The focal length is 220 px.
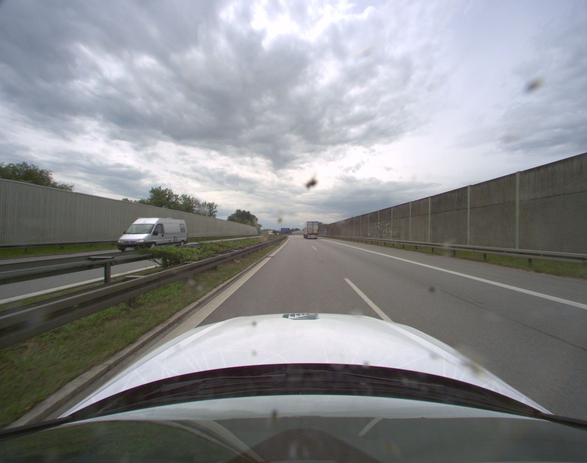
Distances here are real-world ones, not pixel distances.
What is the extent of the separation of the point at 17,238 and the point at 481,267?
25.2 metres

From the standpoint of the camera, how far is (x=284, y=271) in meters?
8.67

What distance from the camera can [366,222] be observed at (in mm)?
33739

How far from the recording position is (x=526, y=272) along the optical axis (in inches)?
300

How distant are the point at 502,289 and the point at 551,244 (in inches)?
261

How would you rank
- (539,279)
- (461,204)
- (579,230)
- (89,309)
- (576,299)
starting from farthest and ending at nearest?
(461,204)
(579,230)
(539,279)
(576,299)
(89,309)

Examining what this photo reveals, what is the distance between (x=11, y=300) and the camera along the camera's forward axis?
4.00 meters

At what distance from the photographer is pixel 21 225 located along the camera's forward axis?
45.4ft

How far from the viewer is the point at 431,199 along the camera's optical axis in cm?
1744

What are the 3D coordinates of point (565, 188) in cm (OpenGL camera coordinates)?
(1052, 163, -863)

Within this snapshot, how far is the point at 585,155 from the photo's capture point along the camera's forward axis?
26.5ft

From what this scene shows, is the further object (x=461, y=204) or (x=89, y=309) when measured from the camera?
(x=461, y=204)

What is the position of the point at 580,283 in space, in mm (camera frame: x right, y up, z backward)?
(7662, -1432, -5955)

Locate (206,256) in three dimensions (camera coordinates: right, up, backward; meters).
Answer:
(-2.92, -0.83, -7.06)

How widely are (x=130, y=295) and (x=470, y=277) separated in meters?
8.76

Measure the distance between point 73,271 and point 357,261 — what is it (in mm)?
10256

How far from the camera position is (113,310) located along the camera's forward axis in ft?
11.9

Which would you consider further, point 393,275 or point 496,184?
point 496,184

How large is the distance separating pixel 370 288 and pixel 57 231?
71.6 ft

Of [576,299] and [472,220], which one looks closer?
[576,299]

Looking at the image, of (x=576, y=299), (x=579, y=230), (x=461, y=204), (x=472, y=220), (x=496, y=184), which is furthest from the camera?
(x=461, y=204)

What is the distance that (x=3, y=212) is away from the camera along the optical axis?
13.0 meters

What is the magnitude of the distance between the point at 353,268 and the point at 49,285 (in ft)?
29.3
